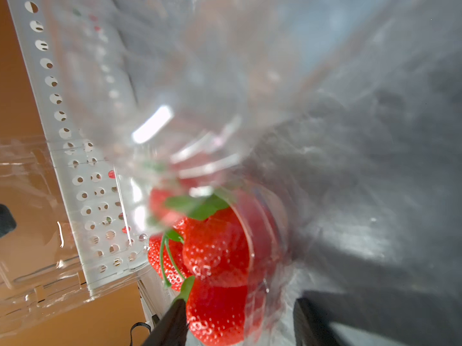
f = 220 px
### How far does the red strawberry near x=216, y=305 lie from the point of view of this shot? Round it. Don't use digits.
four inches

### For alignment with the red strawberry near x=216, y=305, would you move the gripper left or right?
left

